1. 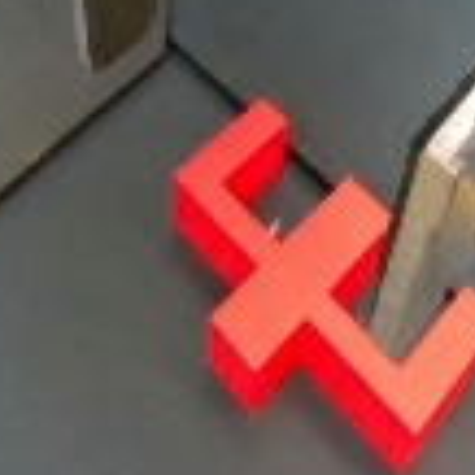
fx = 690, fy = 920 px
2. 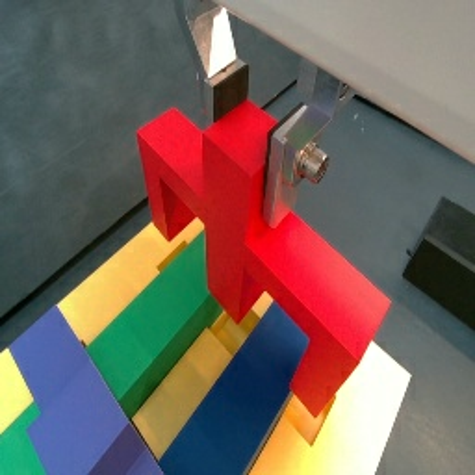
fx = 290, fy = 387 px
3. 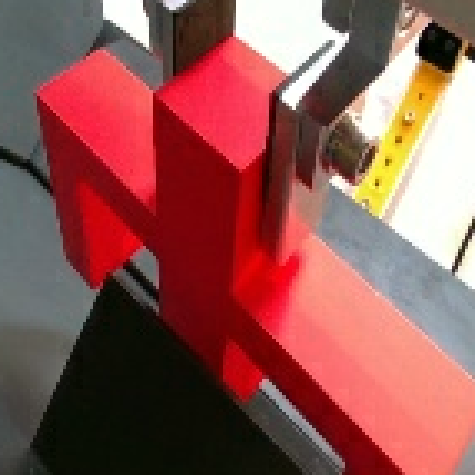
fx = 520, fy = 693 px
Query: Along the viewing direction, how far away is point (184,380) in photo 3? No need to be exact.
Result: Roughly 6 inches.
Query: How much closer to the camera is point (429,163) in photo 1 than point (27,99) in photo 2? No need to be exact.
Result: 7 inches.
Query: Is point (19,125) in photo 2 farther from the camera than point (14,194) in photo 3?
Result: No.
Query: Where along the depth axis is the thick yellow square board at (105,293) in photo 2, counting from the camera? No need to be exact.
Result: Roughly 9 inches.
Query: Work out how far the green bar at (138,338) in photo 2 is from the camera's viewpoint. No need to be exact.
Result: Roughly 7 inches.
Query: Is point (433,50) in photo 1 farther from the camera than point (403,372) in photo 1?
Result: Yes.
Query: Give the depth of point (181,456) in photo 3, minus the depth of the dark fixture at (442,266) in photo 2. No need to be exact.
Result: -6 inches.
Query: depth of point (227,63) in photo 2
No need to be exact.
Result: Roughly 5 inches.
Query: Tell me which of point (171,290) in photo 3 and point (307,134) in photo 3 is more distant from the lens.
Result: Point (171,290) in photo 3.
